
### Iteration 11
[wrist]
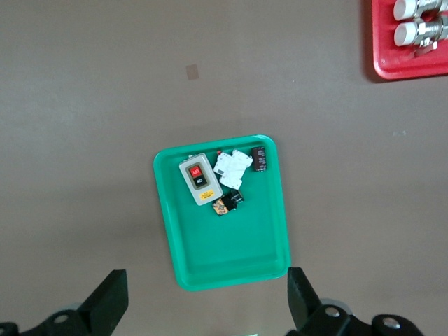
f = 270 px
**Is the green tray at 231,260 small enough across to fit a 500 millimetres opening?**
yes


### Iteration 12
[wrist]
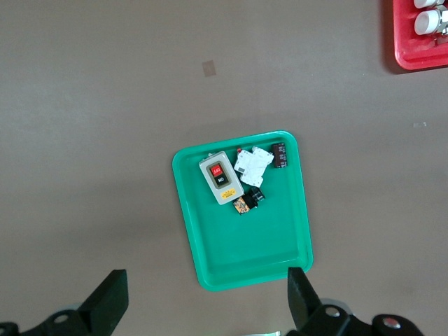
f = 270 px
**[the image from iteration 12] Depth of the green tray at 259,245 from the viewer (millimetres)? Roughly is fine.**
627

